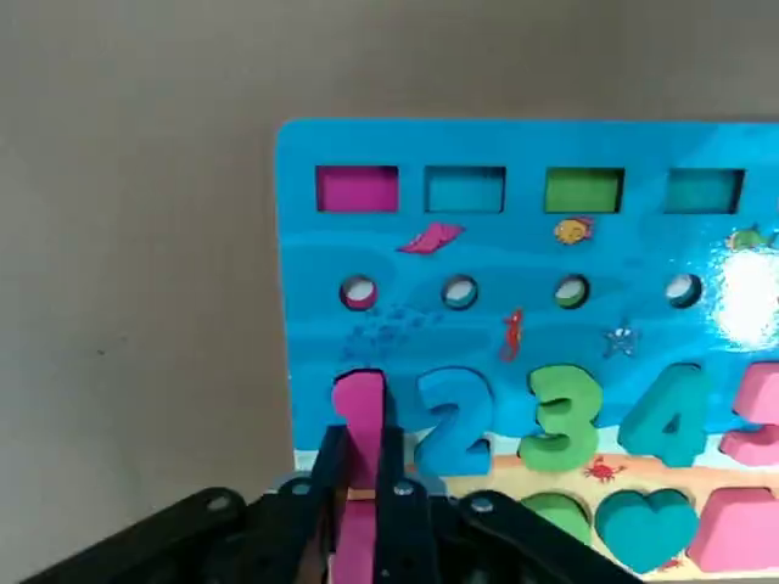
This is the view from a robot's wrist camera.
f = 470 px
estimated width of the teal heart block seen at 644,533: 3.5 cm.
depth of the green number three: 16.3 cm.
